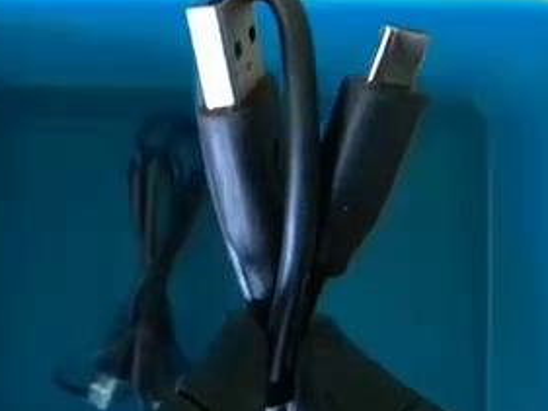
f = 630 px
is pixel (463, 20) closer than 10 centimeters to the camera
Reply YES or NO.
NO
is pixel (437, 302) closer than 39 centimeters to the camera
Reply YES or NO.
YES
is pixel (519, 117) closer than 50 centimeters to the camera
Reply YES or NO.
YES
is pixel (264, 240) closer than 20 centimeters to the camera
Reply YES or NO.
YES
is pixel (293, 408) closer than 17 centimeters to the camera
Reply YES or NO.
YES
